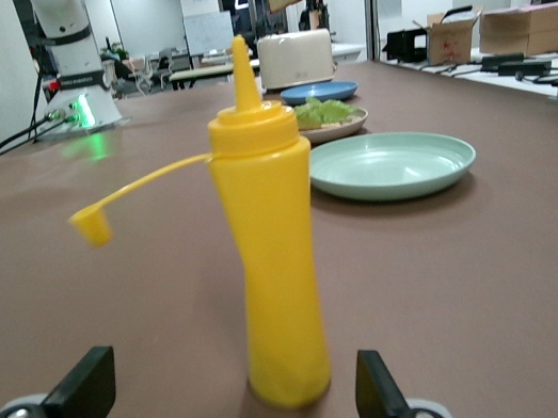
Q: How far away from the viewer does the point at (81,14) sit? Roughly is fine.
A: Approximately 101 centimetres
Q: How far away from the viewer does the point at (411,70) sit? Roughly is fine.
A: Approximately 132 centimetres
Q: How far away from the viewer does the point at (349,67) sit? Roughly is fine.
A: Approximately 166 centimetres
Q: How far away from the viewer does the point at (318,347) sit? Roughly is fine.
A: Approximately 20 centimetres
